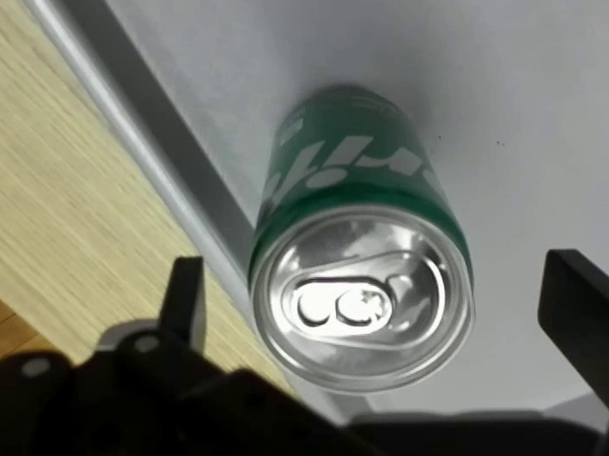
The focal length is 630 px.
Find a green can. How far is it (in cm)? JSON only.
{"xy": [361, 240], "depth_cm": 14.5}
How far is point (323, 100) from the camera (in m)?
0.22
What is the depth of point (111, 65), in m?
0.23
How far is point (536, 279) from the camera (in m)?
0.26
